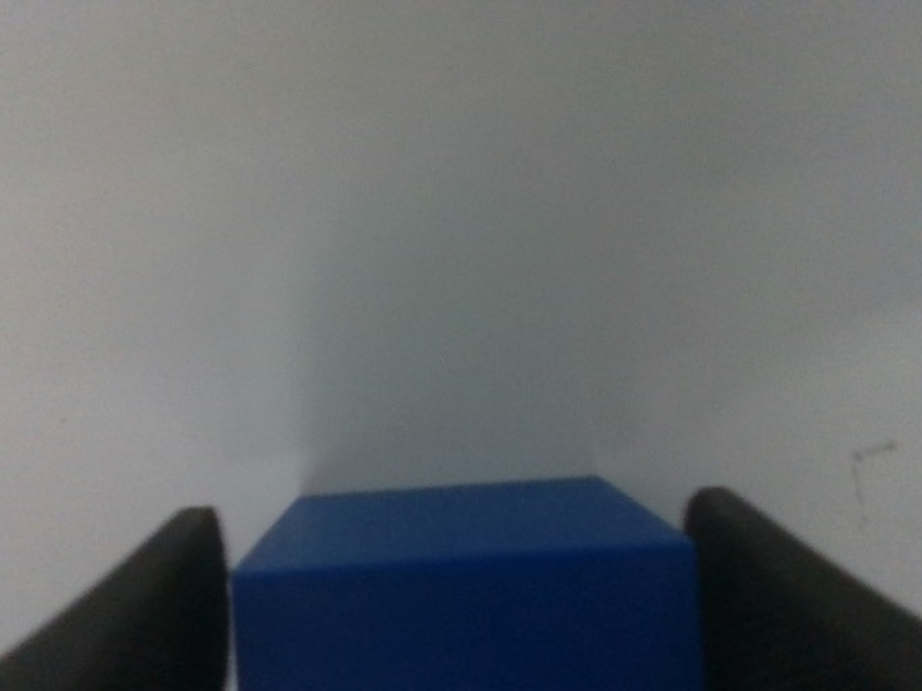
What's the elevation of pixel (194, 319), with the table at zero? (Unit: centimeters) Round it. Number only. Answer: 0
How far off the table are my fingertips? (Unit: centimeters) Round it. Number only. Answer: 4
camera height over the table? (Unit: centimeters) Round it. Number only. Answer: 16
